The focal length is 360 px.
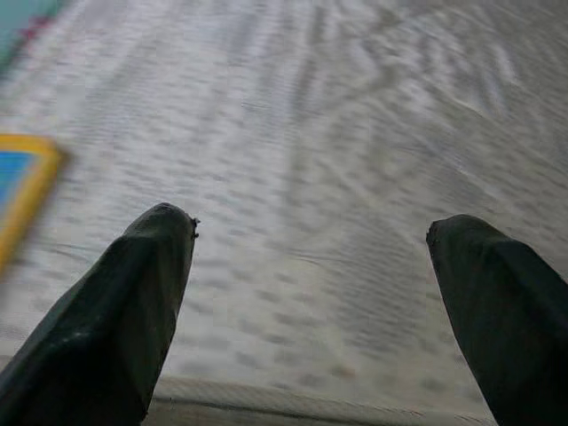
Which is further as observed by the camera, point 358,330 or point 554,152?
point 554,152

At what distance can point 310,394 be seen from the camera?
0.187 meters

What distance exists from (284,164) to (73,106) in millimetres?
172

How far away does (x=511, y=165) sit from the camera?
32.6cm

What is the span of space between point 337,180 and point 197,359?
0.161 meters

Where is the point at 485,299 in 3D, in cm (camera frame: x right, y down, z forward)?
(4.1, 1.8, 7.5)

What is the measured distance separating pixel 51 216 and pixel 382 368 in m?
0.217

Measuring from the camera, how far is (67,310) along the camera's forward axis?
5.8 centimetres

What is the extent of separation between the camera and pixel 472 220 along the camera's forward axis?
0.090 meters

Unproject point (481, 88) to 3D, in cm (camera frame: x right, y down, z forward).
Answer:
(21.5, -13.5, 39.8)

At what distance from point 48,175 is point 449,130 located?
0.331 meters

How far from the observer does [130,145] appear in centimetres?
26.9

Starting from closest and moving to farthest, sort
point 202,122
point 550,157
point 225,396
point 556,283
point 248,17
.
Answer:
point 556,283, point 225,396, point 202,122, point 550,157, point 248,17

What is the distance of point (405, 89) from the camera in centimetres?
37.2

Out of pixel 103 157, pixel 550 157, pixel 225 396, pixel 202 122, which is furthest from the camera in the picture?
pixel 550 157

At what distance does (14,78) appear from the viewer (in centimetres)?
29.2

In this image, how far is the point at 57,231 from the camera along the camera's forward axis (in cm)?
21.9

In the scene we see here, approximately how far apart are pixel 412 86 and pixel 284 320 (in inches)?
11.36

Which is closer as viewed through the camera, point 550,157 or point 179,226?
point 179,226

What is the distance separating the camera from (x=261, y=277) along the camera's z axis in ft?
0.729

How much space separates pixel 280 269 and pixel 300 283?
0.015 metres

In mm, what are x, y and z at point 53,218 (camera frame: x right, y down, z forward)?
(-143, 5, 224)
